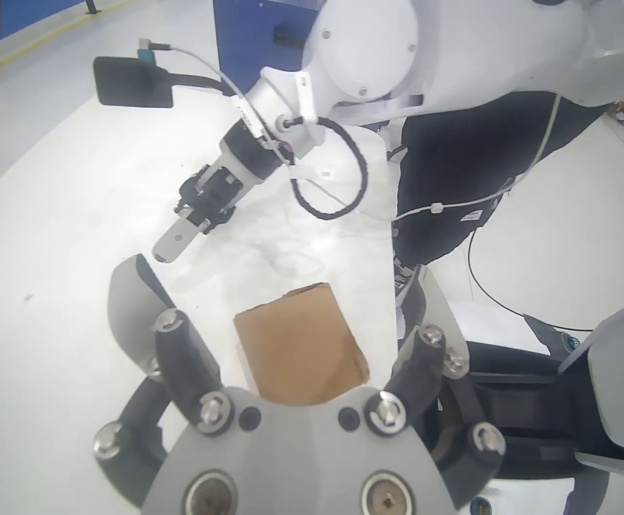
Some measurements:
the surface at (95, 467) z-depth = 18 cm.
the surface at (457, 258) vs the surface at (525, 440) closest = The surface at (525, 440).
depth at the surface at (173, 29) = 222 cm.
